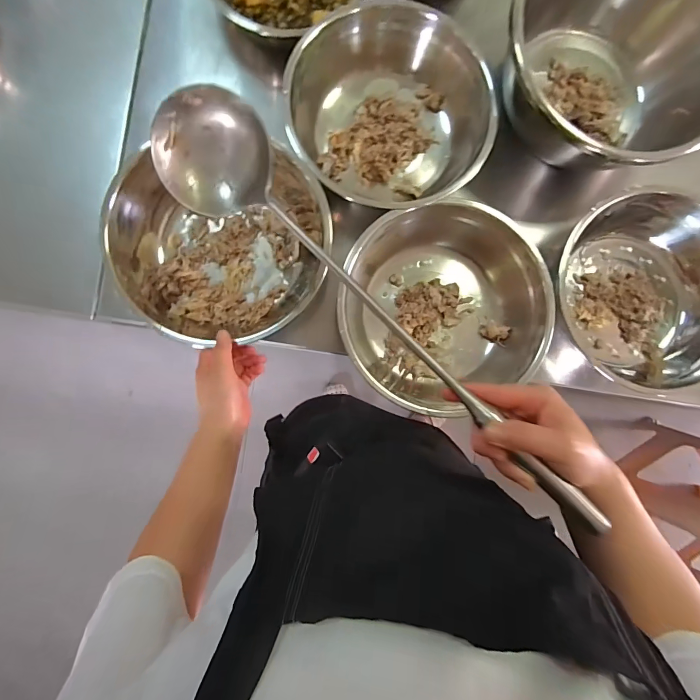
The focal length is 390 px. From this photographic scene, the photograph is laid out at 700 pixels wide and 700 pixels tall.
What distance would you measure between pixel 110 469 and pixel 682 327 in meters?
2.23

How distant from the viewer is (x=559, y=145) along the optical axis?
56.0 cm

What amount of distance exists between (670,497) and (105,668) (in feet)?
4.34

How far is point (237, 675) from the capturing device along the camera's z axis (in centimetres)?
18.9

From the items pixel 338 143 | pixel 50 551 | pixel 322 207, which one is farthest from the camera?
pixel 50 551

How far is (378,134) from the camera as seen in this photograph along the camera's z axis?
534mm

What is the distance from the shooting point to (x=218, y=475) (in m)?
0.42

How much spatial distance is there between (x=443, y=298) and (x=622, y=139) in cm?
36.9

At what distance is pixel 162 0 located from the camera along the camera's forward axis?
0.56 meters

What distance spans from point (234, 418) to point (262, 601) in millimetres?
232

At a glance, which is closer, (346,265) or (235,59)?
(346,265)

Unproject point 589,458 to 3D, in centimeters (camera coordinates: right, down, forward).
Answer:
(17.8, 8.1, 28.6)

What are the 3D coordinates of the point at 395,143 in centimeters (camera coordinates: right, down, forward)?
(6.5, -29.4, 54.9)

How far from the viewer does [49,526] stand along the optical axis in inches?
67.46

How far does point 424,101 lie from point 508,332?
0.36 meters

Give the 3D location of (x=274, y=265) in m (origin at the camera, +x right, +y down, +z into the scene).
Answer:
(-0.109, -0.123, 0.558)

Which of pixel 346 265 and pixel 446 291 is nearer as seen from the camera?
pixel 346 265

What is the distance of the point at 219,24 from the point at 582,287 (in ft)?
2.19

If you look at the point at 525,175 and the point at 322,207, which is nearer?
the point at 322,207

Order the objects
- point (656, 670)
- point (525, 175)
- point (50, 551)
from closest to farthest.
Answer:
1. point (656, 670)
2. point (525, 175)
3. point (50, 551)

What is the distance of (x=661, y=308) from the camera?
58.4 centimetres

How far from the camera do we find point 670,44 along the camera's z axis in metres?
0.50

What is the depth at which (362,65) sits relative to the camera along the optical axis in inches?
19.82
